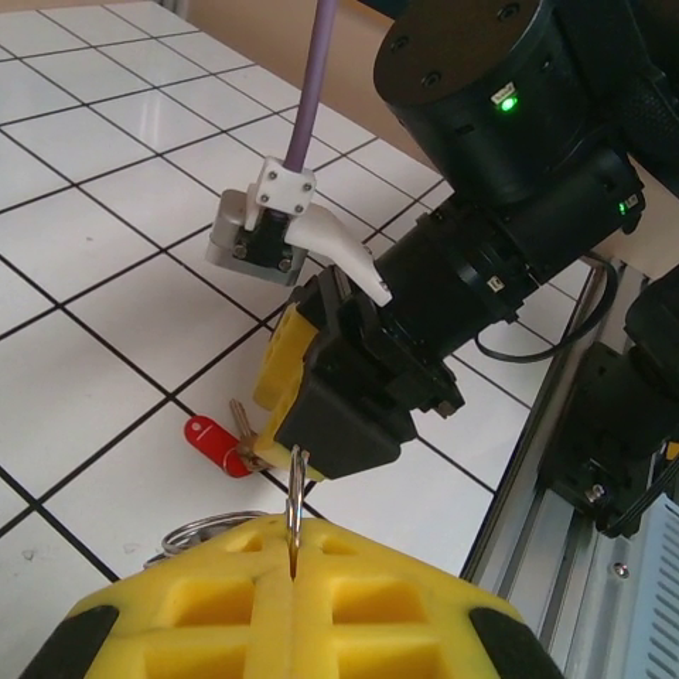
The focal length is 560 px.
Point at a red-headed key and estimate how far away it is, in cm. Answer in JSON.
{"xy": [205, 434], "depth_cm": 33.3}
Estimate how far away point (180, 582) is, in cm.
7.1
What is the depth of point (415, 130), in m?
0.187
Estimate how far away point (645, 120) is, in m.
0.187
